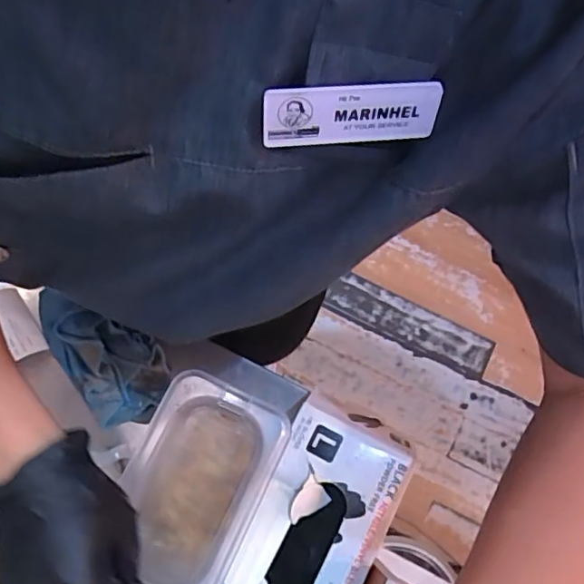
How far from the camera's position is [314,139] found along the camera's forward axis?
9.65 inches

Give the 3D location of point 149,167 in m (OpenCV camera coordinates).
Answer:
(-0.064, -0.056, 0.256)

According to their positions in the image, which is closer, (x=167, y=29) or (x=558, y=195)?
(x=167, y=29)

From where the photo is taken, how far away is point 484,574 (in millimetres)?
293

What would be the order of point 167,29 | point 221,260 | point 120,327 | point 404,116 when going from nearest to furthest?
1. point 167,29
2. point 404,116
3. point 221,260
4. point 120,327

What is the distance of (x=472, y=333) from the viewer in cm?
134.3

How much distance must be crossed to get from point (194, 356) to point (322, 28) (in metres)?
0.402

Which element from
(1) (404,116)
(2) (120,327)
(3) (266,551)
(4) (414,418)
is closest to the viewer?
(1) (404,116)

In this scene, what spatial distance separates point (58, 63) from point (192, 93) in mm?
50

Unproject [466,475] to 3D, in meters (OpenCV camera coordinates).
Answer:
(0.390, 0.411, 1.245)

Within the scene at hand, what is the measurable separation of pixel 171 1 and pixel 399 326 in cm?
120.9

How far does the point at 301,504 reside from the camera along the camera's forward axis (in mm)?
461

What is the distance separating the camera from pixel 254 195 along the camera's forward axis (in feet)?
0.879

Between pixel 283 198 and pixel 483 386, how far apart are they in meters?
1.148

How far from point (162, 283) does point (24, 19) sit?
17.3cm

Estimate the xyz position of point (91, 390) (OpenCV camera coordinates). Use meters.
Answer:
(-0.189, 0.093, 0.532)

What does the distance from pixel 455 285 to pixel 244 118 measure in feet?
3.958

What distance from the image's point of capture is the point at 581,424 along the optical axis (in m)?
0.292

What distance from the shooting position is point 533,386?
1284mm

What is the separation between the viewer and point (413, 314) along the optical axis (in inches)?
53.30

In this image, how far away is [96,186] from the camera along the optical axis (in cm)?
25.4

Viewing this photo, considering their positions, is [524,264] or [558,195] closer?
[558,195]
